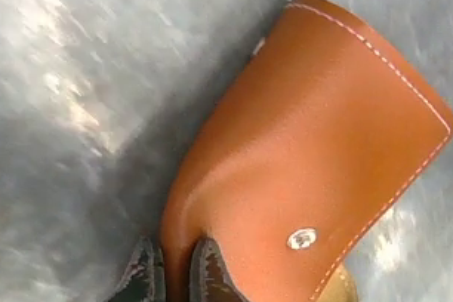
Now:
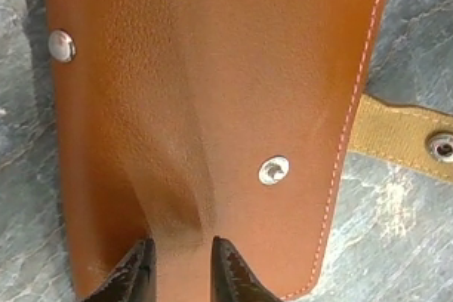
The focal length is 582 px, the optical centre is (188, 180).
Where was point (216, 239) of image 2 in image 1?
moved
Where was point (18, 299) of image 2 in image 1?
out of view
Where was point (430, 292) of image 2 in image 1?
out of view
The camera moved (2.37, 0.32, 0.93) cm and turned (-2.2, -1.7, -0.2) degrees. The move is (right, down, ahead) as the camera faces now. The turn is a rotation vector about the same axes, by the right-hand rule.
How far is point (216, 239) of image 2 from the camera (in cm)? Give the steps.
Same point in image 1: it moved, so can't triangulate
Depth ≈ 15.0 cm
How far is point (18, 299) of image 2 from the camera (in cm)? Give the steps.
Same point in image 1: out of view, so can't triangulate
Depth ≈ 15.4 cm
